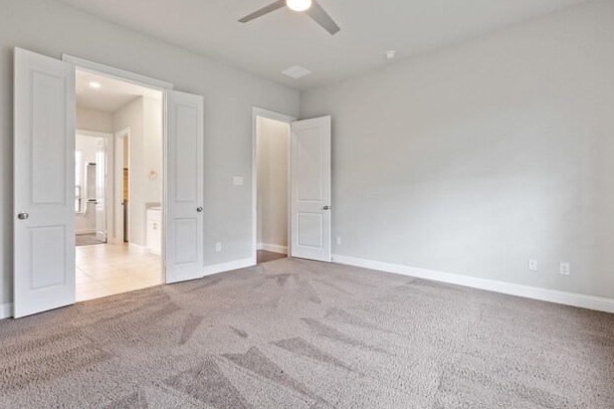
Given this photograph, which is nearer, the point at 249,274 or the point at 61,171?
the point at 61,171

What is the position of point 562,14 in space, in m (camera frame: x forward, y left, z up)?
(3.04, -2.59, 1.92)

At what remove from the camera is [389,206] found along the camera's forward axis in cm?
436

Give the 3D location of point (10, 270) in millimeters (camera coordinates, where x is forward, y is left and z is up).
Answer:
(2706, 2641, -584)

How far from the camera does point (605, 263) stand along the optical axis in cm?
289

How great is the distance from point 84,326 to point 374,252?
3.50 metres

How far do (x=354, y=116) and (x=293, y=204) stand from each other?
1809 millimetres

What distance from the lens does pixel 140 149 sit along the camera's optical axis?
19.0ft

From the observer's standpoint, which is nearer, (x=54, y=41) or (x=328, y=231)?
(x=54, y=41)

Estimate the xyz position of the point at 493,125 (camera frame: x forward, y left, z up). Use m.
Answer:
(3.47, -2.14, 0.91)

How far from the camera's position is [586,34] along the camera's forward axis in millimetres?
2935

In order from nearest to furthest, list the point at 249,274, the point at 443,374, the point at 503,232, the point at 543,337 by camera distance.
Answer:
the point at 443,374 → the point at 543,337 → the point at 503,232 → the point at 249,274

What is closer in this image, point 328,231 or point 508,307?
point 508,307

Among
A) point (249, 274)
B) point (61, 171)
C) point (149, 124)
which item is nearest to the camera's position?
point (61, 171)

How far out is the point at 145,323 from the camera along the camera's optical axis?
2.58 m

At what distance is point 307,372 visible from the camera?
188 cm

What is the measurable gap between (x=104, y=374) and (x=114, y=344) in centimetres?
41

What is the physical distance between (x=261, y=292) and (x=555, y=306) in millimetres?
3032

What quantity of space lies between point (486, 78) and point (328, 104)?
7.65 ft

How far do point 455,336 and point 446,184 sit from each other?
2036 mm

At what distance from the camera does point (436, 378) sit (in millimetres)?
1835

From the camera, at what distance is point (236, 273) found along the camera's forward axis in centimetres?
426

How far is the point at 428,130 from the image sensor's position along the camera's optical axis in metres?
3.98
